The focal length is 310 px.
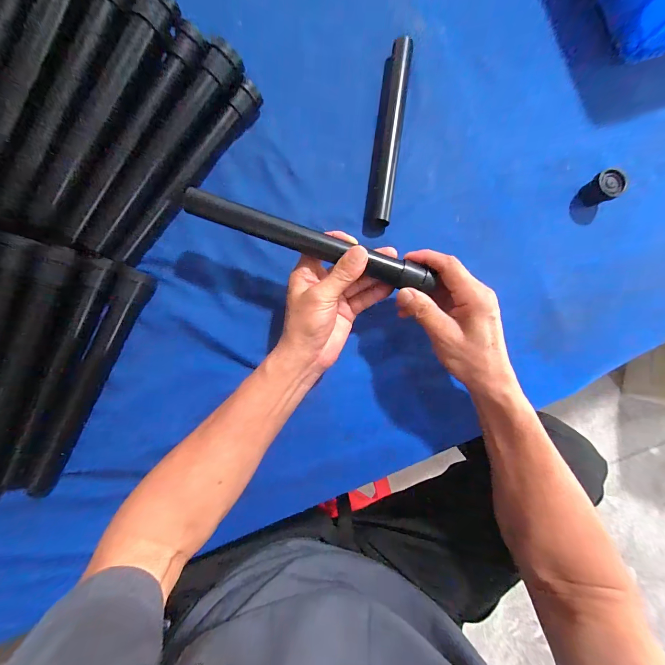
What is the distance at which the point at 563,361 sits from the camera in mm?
382

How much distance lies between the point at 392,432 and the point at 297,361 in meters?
0.15

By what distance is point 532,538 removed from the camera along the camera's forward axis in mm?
301

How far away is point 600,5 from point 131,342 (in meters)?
0.70

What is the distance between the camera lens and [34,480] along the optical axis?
12.57 inches

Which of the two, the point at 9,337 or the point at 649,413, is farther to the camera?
the point at 649,413

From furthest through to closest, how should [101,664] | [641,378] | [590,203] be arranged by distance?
[641,378] → [590,203] → [101,664]

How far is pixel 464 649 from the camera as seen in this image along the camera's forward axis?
9.83 inches

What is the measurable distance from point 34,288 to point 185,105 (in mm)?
236

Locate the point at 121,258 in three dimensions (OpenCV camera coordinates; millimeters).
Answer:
(-227, -79, 333)

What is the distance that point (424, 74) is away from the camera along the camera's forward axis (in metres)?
0.37

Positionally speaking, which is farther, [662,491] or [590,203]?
[662,491]

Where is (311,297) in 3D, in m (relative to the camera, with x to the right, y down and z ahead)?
(-0.020, -0.033, 0.287)

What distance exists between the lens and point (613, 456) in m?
1.08

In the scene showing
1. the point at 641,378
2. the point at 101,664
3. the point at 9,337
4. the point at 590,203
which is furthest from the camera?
the point at 641,378

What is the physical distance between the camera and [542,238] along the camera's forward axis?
381mm

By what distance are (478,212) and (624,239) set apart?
183mm

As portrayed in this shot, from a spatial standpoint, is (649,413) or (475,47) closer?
(475,47)

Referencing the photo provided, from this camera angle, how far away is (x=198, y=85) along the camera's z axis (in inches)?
12.29

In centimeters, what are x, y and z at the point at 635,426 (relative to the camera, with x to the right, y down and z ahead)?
(108.3, 33.5, 110.9)

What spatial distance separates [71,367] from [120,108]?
26.7cm

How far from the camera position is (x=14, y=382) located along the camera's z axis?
309 millimetres

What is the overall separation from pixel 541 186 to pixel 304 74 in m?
0.32
